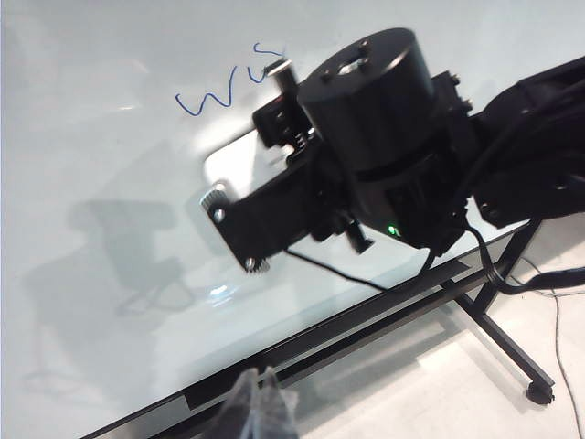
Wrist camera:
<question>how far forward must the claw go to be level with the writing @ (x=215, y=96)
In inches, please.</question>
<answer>11.6 in</answer>
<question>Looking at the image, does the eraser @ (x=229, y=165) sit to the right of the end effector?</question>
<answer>No</answer>
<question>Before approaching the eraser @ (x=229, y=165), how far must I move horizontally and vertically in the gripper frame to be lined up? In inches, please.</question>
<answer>2.4 in to the left, then 2.7 in down</answer>
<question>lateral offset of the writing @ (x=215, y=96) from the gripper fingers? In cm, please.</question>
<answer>6.6 cm to the left</answer>
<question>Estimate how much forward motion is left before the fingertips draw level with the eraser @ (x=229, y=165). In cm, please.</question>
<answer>31.1 cm</answer>
